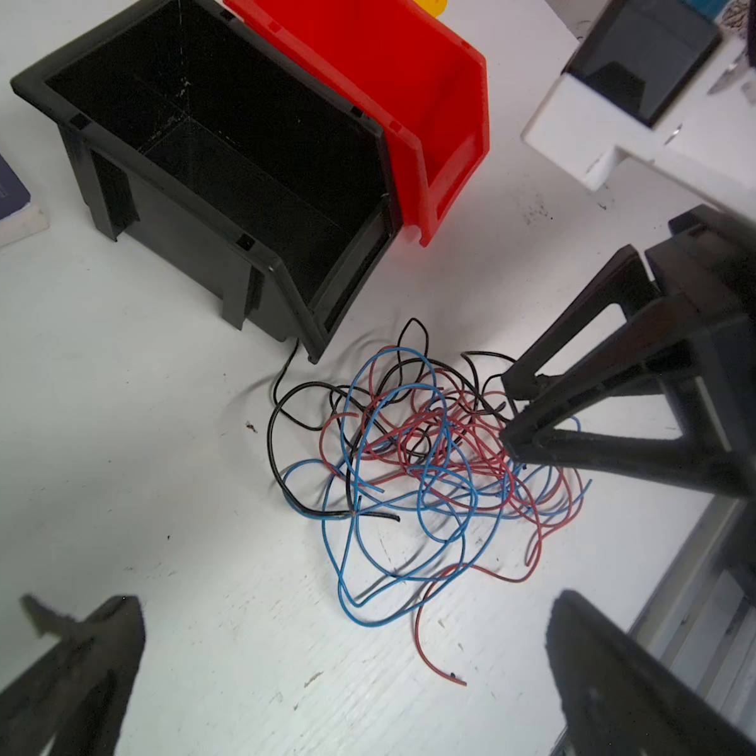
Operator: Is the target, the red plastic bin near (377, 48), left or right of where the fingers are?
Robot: right
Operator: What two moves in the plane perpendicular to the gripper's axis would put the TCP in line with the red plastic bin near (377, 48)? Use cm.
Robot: right by 2.4 centimetres and up by 14.9 centimetres
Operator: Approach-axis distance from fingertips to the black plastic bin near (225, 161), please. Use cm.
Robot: 26.6 centimetres
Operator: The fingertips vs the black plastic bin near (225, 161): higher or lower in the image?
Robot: lower
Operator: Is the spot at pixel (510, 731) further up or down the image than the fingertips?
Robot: down
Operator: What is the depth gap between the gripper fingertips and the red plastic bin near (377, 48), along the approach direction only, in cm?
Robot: 33.3 centimetres
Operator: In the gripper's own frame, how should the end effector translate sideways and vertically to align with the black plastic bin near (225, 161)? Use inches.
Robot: left by 3.3 inches and up by 3.0 inches
